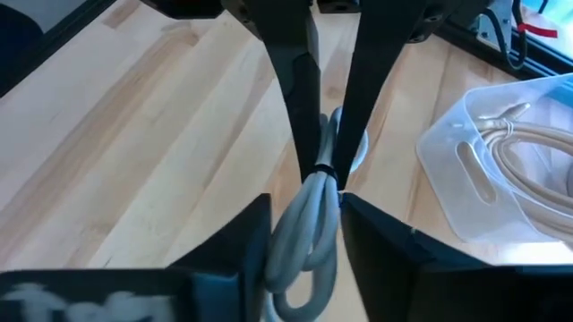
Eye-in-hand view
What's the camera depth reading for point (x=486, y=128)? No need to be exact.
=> About 29 centimetres.
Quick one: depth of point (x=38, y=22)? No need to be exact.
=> About 27 centimetres.
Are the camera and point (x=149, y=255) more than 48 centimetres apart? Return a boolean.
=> False
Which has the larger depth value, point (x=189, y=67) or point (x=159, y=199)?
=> Point (x=189, y=67).
